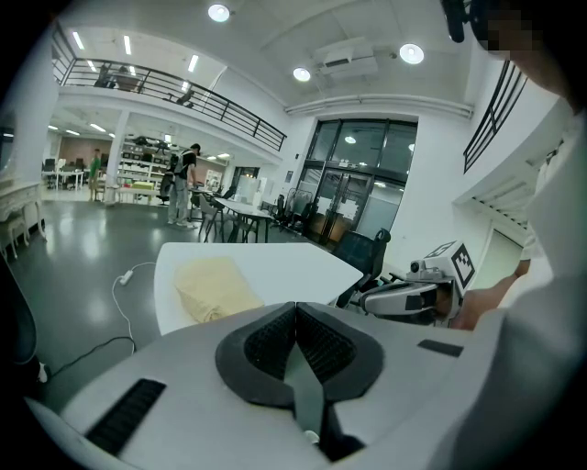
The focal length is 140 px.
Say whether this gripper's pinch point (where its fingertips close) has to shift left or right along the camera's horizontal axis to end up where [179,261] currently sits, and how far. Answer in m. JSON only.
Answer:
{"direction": "left", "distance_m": 0.484}

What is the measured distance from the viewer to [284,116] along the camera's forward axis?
4937 mm

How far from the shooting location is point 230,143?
3.985 metres

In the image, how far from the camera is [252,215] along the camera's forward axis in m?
2.013

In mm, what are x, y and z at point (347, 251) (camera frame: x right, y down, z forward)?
(606, 214, 1562)

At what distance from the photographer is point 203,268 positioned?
0.397 metres

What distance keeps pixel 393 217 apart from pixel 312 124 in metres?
4.478

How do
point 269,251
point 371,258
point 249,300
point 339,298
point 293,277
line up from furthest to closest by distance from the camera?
point 371,258 → point 339,298 → point 269,251 → point 293,277 → point 249,300

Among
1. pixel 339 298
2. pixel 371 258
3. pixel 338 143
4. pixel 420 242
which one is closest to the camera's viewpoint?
pixel 339 298

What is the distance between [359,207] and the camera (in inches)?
152.30

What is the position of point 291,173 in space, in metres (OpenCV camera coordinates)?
(-0.165, -2.374, 5.152)

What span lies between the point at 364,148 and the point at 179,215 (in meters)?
5.474

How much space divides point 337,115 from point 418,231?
4603 millimetres

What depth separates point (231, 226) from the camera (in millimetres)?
3451

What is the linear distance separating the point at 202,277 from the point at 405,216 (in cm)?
394.3

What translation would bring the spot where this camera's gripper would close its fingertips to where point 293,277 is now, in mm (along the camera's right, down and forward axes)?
(-20, 160, 545)

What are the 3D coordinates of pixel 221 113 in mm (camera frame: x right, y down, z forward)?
(-2380, -3885, 3307)

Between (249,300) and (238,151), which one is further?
(238,151)

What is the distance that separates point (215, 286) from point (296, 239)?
4.116 meters

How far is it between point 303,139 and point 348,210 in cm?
337.1

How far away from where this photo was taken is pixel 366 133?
12.239 feet

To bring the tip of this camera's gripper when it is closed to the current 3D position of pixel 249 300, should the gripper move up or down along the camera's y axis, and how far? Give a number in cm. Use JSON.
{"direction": "down", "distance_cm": 15.7}

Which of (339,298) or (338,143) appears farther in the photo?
(338,143)

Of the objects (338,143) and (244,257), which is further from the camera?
(338,143)

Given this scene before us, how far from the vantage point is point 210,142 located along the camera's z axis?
164.66 inches

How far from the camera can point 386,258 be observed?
3149mm

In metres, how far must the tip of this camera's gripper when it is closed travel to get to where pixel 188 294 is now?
0.338
